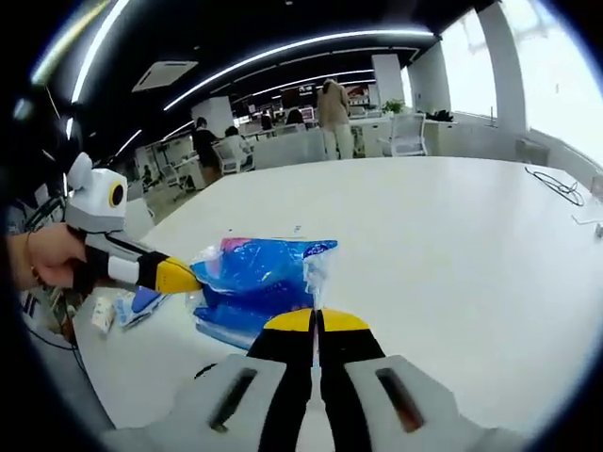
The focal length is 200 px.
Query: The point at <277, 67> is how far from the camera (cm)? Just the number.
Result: 433
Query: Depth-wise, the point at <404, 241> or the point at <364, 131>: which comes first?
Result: point at <404, 241>
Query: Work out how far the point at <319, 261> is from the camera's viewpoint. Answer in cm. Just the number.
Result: 15
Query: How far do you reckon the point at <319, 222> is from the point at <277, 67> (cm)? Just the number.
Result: 586
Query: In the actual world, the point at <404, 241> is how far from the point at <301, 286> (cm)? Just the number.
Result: 28
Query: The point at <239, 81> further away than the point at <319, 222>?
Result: Yes
